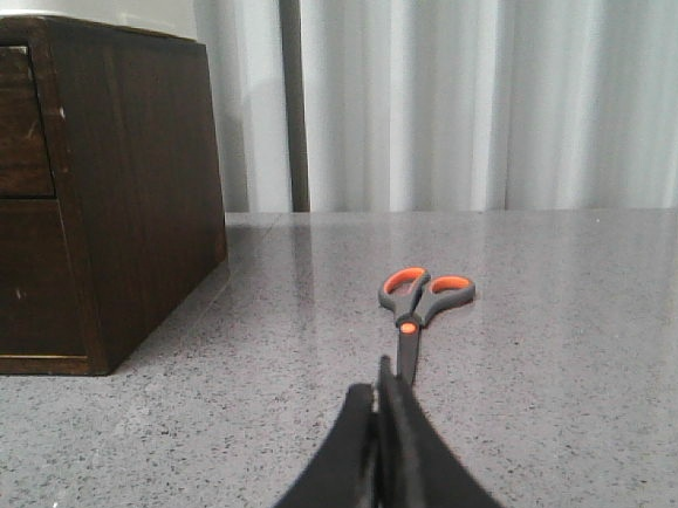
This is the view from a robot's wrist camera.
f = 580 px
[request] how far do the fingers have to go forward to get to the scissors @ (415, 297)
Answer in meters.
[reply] 0.33
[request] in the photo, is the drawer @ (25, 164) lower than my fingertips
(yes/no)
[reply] No.
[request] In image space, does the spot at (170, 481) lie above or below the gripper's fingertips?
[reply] Below.
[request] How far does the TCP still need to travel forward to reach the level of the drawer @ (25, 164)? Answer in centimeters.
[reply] 22
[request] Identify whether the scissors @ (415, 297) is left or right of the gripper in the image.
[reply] right
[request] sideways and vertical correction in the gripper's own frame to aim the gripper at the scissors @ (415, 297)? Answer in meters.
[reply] 0.03 to the right, 0.11 down
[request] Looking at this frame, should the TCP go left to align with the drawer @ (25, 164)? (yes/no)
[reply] Yes.
